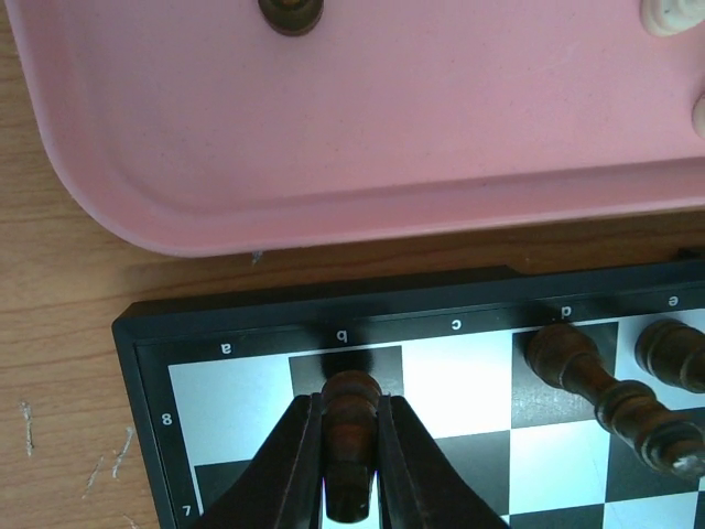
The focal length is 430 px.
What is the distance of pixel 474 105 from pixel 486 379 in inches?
3.05

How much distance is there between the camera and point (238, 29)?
11.0 centimetres

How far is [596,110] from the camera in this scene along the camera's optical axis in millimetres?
121

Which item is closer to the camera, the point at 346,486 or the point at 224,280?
the point at 346,486

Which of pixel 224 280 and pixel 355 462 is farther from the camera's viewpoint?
pixel 224 280

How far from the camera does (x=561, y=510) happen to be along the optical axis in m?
0.137

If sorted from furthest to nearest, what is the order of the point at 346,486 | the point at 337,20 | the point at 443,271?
the point at 443,271
the point at 337,20
the point at 346,486

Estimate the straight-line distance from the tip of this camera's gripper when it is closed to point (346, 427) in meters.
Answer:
0.020

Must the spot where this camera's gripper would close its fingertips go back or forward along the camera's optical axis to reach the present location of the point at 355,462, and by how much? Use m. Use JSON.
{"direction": "back", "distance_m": 0.032}

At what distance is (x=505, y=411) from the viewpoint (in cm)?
12.7

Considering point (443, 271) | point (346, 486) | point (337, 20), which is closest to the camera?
point (346, 486)

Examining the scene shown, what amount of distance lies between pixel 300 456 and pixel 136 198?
3.43 inches

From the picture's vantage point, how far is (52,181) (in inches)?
4.67

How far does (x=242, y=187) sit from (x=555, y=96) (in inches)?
3.59

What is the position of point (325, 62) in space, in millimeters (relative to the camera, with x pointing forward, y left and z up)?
(114, 6, 54)

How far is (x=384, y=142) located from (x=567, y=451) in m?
0.109

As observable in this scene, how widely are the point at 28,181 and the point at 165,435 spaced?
0.265ft

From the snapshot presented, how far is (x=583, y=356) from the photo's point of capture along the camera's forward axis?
108 millimetres

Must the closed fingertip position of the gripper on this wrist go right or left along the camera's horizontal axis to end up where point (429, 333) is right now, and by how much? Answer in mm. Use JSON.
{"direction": "right", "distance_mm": 22}

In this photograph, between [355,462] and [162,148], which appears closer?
[355,462]

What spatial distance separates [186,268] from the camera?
127 mm

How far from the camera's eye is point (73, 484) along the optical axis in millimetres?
142

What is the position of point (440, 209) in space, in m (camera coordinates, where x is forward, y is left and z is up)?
(0.118, -0.025, 0.015)

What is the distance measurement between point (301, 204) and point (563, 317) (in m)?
0.080

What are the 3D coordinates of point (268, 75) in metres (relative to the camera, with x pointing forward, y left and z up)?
(0.113, 0.021, 0.051)

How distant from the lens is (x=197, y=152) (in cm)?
11.7

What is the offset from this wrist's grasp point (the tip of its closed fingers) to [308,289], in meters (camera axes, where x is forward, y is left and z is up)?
(0.030, 0.012, 0.028)
